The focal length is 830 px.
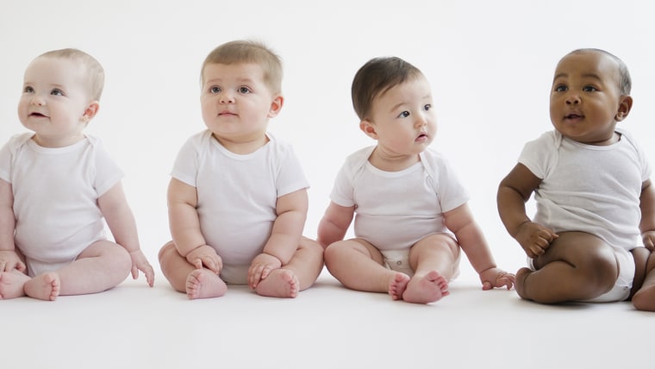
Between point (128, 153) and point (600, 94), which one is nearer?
point (600, 94)

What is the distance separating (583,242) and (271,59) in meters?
1.04

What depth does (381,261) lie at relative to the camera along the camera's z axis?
2.50 metres

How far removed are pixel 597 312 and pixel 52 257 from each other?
149 centimetres

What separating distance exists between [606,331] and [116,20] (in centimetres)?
264

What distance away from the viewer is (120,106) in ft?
12.1

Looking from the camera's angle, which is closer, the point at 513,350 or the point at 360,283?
the point at 513,350

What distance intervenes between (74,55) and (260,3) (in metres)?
1.46

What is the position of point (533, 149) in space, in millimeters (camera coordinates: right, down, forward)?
(574, -97, 2318)

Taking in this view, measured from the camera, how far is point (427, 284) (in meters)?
2.08

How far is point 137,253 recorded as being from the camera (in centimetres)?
244

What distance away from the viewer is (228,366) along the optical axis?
1.58 meters

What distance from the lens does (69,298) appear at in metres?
2.19

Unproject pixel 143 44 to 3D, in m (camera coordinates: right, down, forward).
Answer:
(-0.82, -0.62, 3.69)

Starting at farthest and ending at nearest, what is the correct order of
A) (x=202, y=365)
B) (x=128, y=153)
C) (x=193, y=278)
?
(x=128, y=153)
(x=193, y=278)
(x=202, y=365)

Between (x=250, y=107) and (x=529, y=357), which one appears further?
(x=250, y=107)

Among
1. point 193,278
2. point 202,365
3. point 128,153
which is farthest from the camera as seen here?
point 128,153

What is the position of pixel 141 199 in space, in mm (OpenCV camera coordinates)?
(-795, 65, 3553)

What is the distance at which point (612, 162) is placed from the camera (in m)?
2.24

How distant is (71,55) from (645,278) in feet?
5.57

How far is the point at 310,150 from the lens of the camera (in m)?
3.75

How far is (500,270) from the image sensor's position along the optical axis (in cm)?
242

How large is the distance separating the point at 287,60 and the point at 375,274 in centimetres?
168
